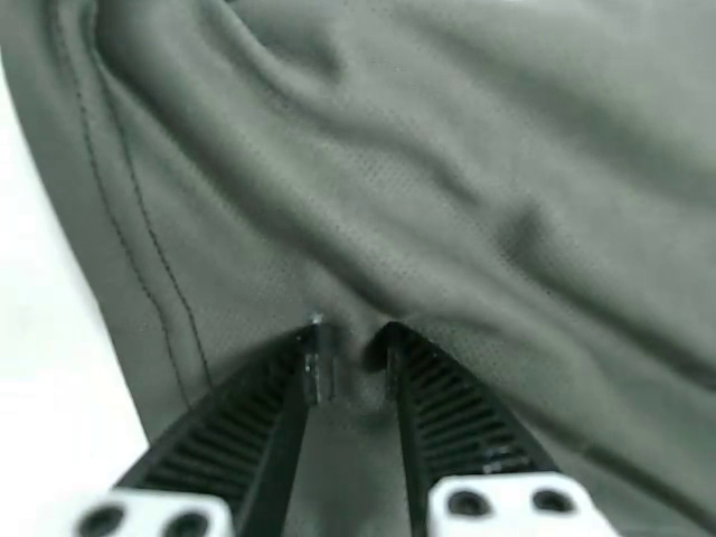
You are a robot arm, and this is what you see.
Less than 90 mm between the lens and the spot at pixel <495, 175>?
no
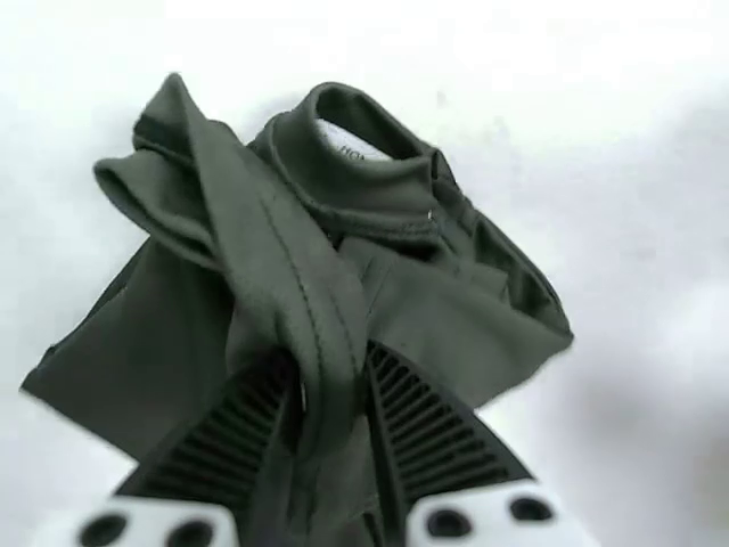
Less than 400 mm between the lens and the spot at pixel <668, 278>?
yes
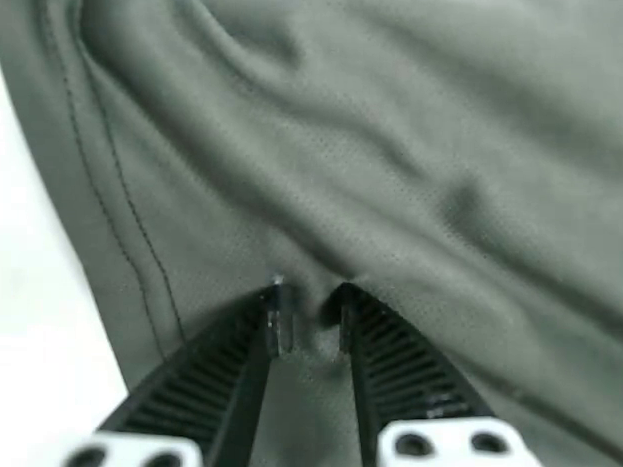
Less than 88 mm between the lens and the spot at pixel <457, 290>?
no
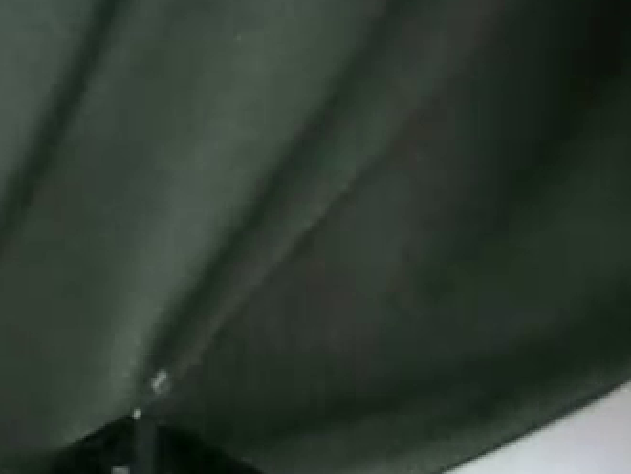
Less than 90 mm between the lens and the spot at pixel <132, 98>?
no
